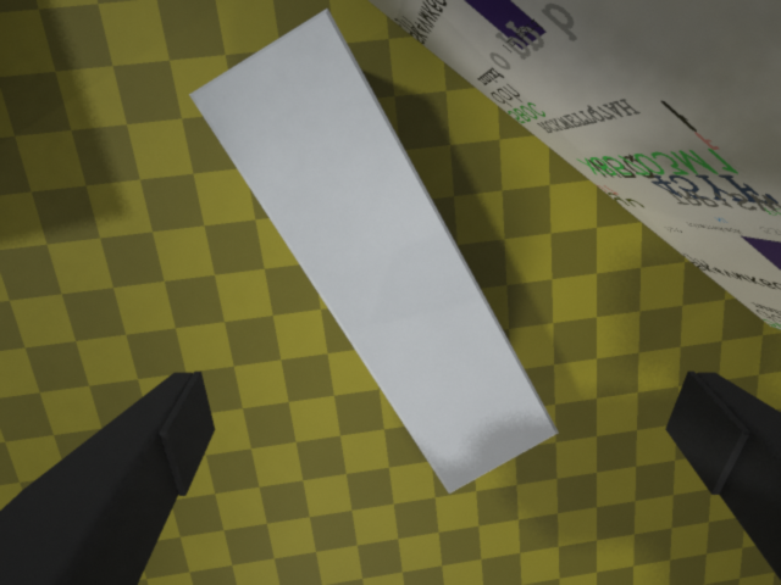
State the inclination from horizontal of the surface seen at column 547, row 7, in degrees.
90°

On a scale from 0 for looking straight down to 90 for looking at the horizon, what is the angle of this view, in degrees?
15°

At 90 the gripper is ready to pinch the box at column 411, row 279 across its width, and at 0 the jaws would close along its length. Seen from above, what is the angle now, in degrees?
60°

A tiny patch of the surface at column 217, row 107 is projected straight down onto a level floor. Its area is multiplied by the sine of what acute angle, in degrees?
90°

